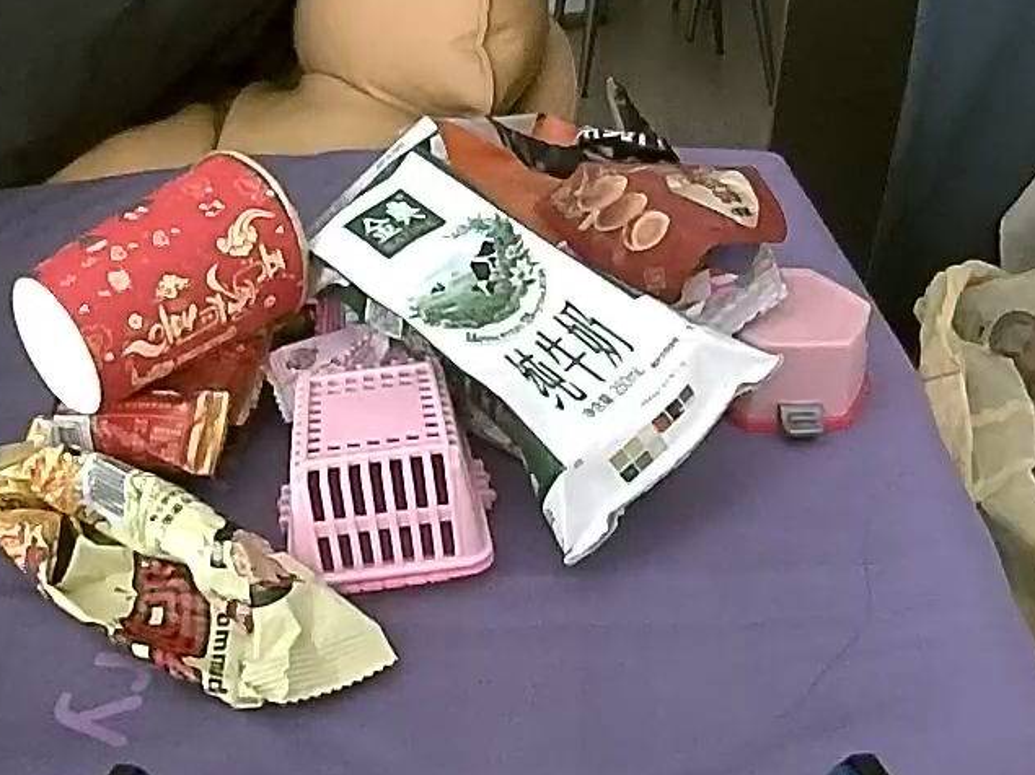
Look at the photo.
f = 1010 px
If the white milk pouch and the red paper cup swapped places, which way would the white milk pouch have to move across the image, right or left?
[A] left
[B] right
A
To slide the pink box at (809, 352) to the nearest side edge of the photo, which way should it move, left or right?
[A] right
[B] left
A
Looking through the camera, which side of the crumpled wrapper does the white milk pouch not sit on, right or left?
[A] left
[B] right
A
